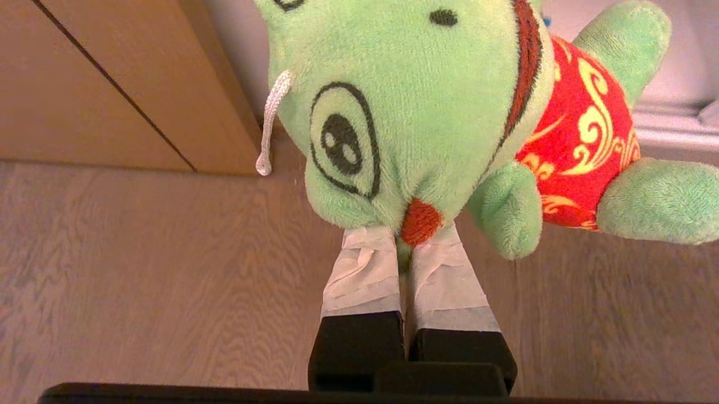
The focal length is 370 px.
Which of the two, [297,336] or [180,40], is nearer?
[180,40]

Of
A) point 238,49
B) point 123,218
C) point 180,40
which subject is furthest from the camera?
point 123,218

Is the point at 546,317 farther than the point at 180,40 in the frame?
Yes

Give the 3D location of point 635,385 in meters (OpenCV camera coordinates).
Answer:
(0.465, 0.303, 0.613)

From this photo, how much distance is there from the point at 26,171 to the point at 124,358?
46.6cm

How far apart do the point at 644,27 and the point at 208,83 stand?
471 millimetres

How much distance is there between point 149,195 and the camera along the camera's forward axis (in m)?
0.740

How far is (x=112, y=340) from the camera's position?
25.47 inches

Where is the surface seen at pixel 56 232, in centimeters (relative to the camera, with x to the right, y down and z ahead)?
(-60.4, 5.0, 71.6)

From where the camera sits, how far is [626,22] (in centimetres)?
13.8

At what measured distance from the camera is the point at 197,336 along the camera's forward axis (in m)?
0.647

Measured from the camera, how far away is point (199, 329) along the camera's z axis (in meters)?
0.651

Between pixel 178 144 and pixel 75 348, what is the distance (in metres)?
0.408

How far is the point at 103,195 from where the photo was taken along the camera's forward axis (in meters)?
0.742

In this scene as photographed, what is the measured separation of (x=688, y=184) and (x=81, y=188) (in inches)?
36.66

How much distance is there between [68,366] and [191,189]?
0.374m

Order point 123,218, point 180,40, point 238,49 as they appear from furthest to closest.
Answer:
point 123,218 > point 238,49 > point 180,40

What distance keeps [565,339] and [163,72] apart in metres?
0.757

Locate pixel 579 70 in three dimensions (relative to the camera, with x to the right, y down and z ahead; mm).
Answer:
(75, -47, 124)

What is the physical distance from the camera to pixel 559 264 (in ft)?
2.257

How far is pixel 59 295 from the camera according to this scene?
675mm

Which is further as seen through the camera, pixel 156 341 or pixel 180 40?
pixel 156 341

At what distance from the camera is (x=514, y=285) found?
673mm
